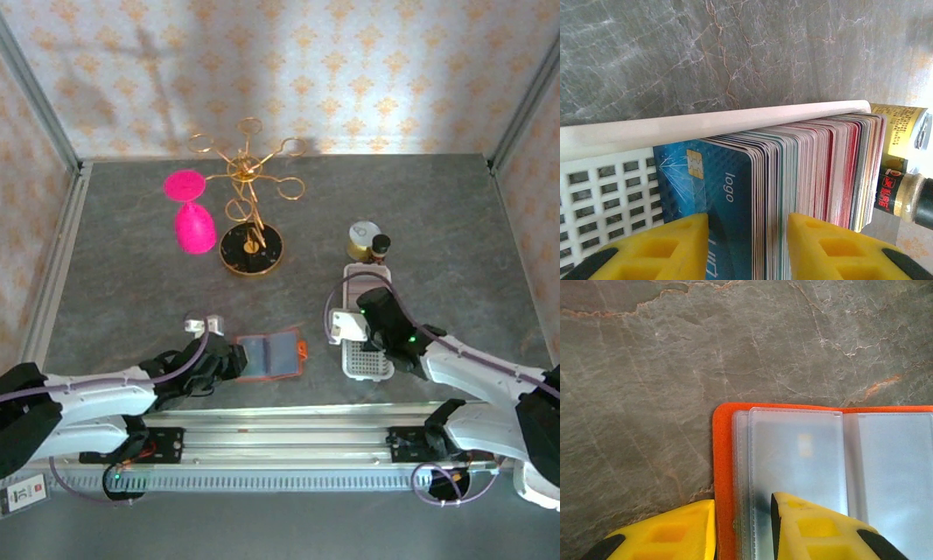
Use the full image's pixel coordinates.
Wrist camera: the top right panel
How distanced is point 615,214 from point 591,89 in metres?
0.054

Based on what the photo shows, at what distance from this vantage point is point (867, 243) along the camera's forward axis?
66 millimetres

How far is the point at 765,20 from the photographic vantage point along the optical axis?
0.137 metres

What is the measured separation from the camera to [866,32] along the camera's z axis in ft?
0.743

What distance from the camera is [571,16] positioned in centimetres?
7.9

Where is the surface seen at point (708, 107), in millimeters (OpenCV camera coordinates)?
(-22, -16, 123)

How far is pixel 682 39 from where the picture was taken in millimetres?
106

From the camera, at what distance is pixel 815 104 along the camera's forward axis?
0.426 ft

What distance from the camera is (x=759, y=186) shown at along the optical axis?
3.03 inches

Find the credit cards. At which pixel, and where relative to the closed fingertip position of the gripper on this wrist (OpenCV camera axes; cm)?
[810, 169], offset (2.7, -2.2, 0.6)

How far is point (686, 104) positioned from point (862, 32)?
19.8 cm

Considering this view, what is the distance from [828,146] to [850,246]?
48 millimetres

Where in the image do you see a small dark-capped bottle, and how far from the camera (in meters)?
(901, 192), 0.168 meters

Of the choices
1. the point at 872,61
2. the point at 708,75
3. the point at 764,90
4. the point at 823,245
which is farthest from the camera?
the point at 872,61

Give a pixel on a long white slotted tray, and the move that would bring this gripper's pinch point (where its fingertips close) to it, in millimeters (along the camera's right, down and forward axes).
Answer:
[706,120], offset (-15, -41, -18)

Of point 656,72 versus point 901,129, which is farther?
point 901,129

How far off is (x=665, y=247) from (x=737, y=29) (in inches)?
4.32

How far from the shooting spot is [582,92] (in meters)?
0.085

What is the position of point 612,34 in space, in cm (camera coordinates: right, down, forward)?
(-5.3, -4.0, 8.8)

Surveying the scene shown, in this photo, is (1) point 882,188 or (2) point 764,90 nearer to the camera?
(2) point 764,90

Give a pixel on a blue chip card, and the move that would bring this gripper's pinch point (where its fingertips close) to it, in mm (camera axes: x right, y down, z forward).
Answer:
[711, 175], offset (-14, -22, -11)
